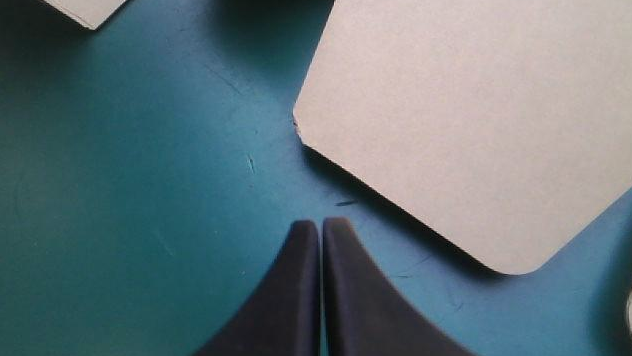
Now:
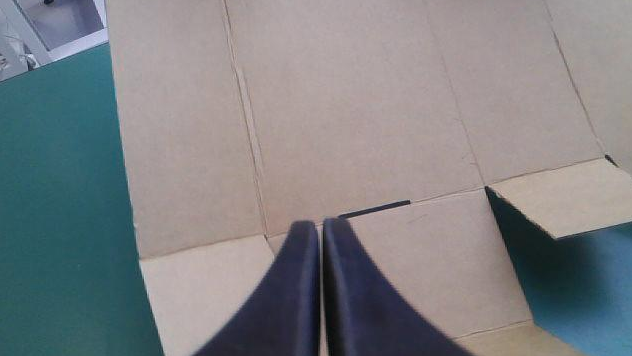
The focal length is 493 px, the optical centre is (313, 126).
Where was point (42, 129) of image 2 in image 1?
out of view
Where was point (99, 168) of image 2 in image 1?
out of view
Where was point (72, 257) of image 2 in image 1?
out of view
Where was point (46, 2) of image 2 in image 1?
out of view
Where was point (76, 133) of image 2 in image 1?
out of view
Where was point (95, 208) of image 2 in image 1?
out of view
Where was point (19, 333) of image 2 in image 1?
out of view
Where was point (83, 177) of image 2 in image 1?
out of view
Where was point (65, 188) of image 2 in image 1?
out of view
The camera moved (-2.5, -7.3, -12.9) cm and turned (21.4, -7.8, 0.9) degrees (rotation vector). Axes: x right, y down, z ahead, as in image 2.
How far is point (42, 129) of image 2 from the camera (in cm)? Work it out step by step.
Match in image 1: out of view, so can't triangulate
Depth by eye ≈ 60.5 cm
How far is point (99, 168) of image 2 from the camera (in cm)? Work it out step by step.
Match in image 1: out of view, so can't triangulate
Depth by eye ≈ 54.2 cm
